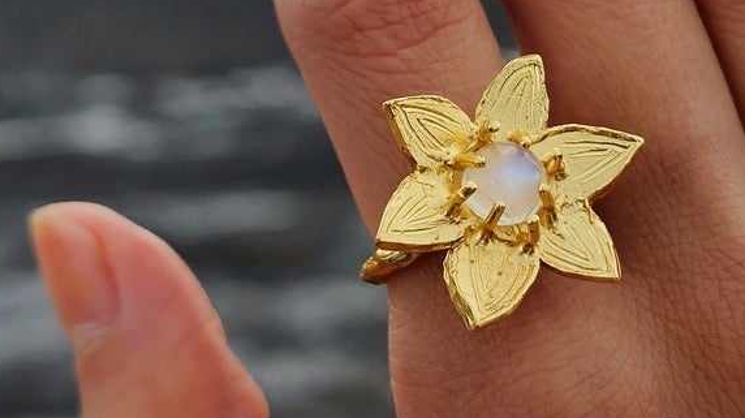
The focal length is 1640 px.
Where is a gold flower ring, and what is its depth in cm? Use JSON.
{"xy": [498, 194], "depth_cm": 19.5}
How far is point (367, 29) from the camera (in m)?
0.209
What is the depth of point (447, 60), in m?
0.207
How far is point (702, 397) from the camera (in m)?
0.196
